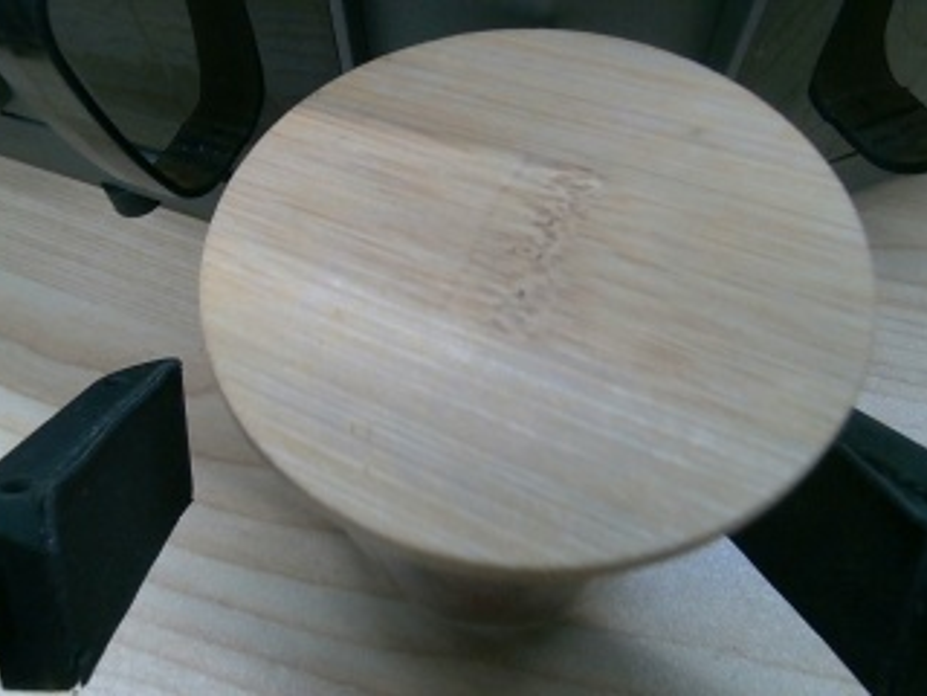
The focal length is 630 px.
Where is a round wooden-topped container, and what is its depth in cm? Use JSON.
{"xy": [540, 285], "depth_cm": 6.2}
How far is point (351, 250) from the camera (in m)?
0.067
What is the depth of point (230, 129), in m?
0.135
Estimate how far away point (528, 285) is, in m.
0.062
